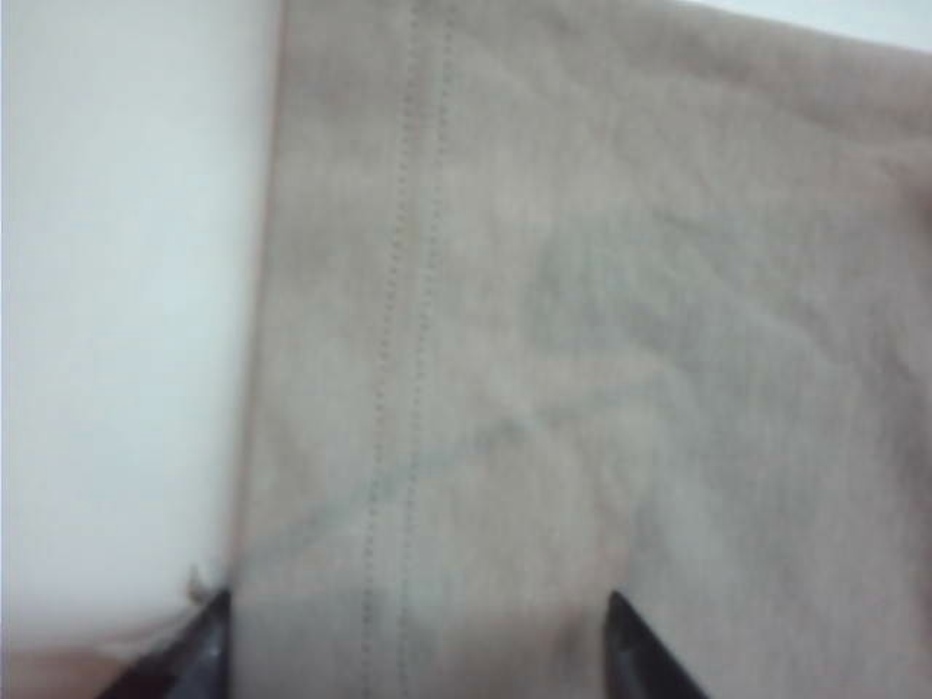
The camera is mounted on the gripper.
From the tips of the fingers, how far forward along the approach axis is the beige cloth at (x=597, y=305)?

1.5 inches

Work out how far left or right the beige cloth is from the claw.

Right 1.2 inches

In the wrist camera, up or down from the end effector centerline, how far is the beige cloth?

Up 1.2 inches

